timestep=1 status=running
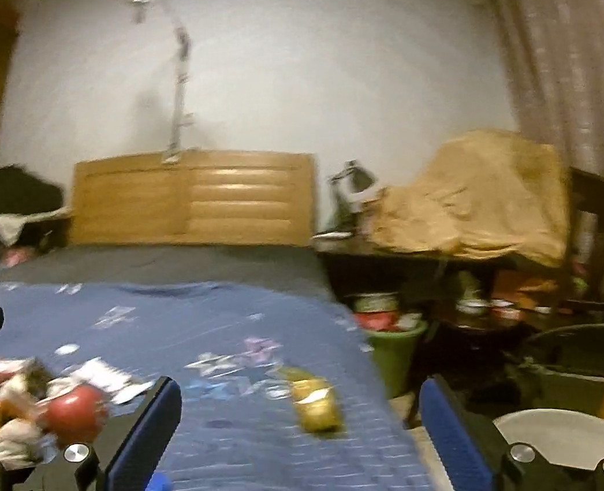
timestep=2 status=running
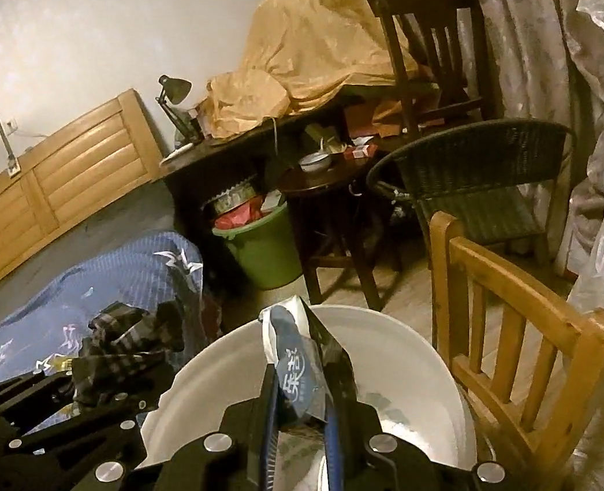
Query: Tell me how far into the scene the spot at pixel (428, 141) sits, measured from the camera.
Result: Approx. 0.56 metres.
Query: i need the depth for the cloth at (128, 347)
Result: Approx. 0.17 metres.
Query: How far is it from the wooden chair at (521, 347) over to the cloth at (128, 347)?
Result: Approx. 0.35 metres.
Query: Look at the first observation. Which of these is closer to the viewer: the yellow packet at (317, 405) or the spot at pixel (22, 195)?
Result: The yellow packet at (317, 405).
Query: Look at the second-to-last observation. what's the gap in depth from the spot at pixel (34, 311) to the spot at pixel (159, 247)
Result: Approx. 1.18 metres.
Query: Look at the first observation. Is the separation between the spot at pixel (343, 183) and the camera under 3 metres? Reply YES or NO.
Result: YES.
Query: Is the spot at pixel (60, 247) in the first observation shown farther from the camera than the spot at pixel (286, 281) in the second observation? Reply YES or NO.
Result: YES.
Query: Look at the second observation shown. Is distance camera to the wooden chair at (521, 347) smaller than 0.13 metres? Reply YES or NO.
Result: NO.
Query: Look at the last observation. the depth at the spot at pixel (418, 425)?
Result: Approx. 0.29 metres.
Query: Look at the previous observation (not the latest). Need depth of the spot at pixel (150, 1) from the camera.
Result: Approx. 1.30 metres.
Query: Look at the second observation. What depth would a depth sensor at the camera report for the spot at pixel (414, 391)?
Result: Approx. 0.27 metres.
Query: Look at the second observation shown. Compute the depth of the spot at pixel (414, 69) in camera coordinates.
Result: Approx. 1.06 metres.
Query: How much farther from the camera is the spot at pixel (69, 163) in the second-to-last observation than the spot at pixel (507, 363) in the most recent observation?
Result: 1.60 metres.
